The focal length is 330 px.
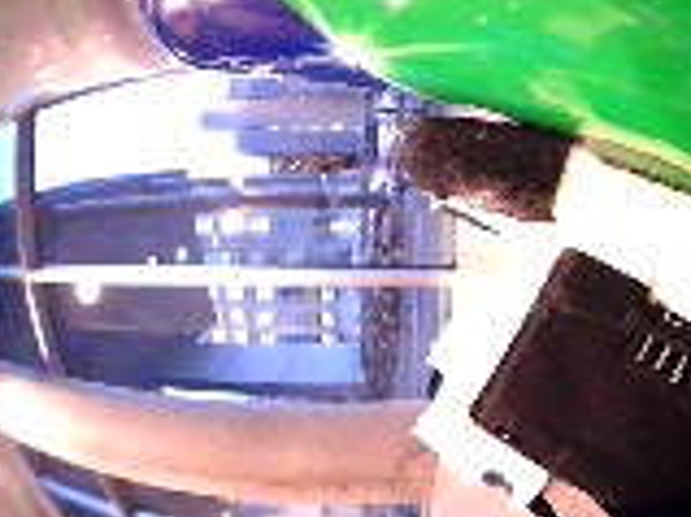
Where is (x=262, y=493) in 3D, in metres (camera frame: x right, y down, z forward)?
(-0.496, 1.236, 1.526)

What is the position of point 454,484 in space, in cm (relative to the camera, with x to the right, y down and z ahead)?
(20.7, 47.4, 56.9)

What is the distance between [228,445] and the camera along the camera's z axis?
1587 mm

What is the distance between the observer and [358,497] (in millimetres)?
1490

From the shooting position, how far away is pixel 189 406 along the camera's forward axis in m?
1.791

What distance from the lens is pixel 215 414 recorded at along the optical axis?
5.656 ft

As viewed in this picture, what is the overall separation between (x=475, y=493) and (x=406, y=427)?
1260mm

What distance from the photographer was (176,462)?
1.572 metres

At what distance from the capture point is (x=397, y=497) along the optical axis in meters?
1.490

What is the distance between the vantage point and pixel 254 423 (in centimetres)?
166.9

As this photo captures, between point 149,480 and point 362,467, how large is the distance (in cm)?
129.1

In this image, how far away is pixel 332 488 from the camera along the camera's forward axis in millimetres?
1500

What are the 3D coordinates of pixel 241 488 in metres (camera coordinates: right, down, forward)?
(-0.618, 1.222, 1.539)

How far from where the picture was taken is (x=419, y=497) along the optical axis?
4.910 feet
